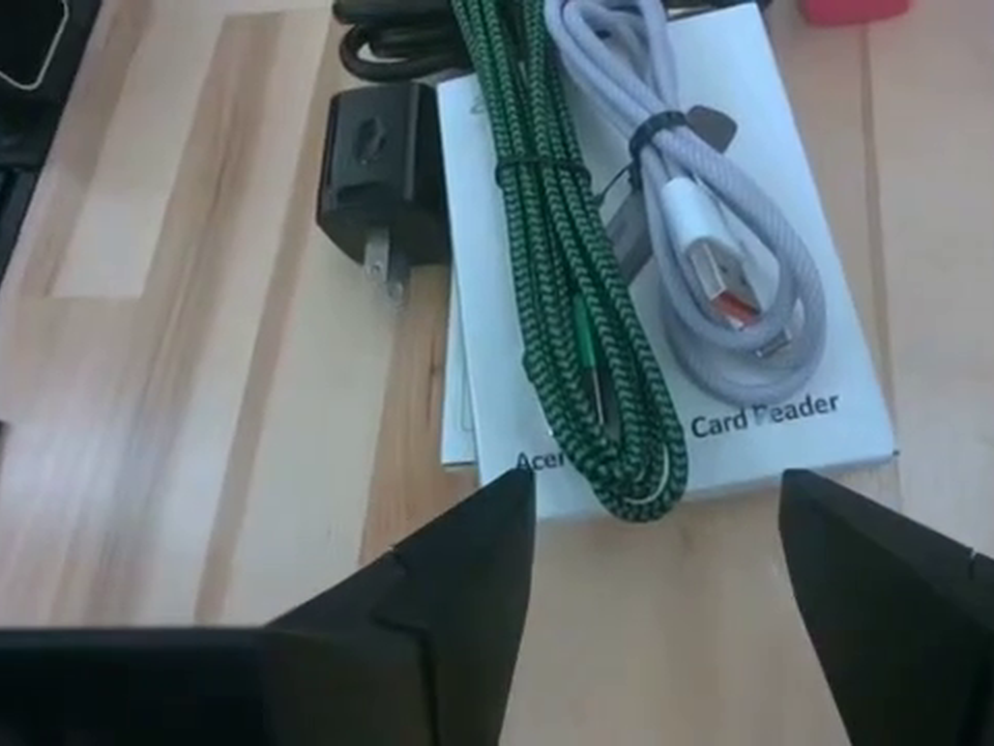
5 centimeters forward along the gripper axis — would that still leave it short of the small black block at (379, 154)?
Yes.
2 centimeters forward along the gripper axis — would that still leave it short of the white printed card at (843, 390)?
Yes.
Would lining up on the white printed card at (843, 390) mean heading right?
Yes.
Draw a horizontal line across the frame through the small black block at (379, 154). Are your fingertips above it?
No.
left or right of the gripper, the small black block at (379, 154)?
The answer is left.
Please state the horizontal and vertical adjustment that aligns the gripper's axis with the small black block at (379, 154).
It's 6.7 centimeters left and 4.9 centimeters up in the gripper's frame.
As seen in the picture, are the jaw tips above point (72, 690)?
Yes.
